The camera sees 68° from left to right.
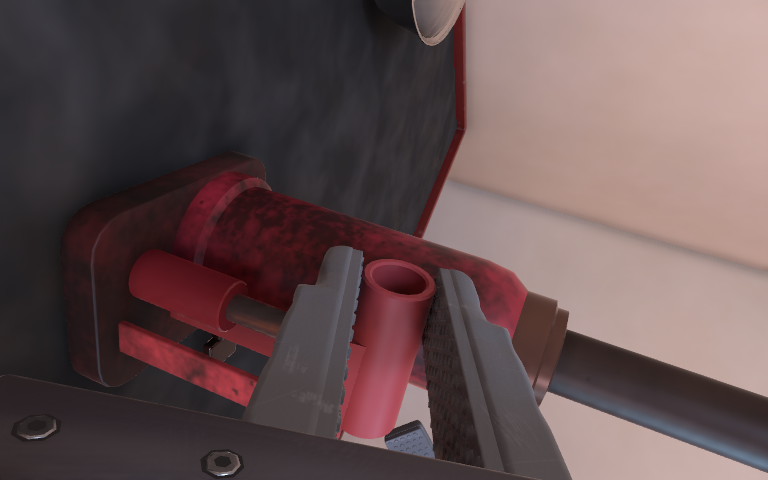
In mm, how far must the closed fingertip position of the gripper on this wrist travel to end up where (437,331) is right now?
32

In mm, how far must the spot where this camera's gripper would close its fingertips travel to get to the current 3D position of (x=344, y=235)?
41

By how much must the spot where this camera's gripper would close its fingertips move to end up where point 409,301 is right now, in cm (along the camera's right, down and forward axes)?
(0.4, 0.1, -2.2)

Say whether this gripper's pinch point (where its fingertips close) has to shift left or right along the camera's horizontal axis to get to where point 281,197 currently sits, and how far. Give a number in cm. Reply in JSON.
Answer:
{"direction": "left", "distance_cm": 4.5}

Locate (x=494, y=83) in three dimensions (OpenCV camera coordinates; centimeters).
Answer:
(12.1, -17.1, 62.8)

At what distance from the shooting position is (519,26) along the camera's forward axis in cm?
53.9

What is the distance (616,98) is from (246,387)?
512 mm

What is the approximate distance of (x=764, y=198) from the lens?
0.627m

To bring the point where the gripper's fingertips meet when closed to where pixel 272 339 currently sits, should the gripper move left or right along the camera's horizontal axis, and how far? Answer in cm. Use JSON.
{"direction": "left", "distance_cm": 4.5}

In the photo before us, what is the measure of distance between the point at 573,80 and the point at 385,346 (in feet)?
1.600

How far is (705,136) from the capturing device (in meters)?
0.576

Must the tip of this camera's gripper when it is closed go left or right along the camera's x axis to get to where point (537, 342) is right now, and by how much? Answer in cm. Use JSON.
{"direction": "right", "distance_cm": 4.9}

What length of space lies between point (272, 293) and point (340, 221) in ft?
0.124

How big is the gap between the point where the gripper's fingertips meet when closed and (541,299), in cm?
5.9

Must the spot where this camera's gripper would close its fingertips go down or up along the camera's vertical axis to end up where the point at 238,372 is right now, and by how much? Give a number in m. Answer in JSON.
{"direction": "down", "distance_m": 0.027}

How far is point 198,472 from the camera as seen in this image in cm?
6.3

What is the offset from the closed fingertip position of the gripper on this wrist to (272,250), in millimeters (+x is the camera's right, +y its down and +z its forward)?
(-45, -13, 30)

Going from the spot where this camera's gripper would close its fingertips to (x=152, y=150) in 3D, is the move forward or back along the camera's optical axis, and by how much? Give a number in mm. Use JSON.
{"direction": "forward", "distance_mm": 30}

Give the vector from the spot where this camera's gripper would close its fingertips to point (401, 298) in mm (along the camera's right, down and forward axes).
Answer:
(2, 0, -22)

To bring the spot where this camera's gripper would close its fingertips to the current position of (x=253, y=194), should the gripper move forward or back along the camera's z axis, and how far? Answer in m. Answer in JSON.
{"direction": "forward", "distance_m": 0.048}
